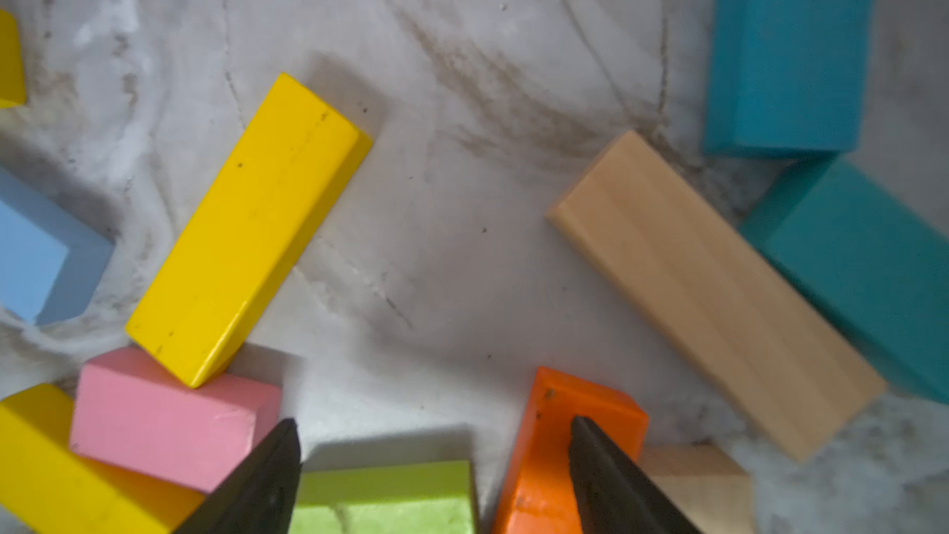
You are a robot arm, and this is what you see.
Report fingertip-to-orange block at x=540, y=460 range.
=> Something like 3.0 centimeters.
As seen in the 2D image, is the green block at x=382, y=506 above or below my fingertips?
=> The green block at x=382, y=506 appears below the fingertips in the 2D image.
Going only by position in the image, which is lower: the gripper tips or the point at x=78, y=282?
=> The gripper tips are lower in the image.
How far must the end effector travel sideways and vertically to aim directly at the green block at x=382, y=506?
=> 1.7 centimeters to the left and 2.6 centimeters down should do it.
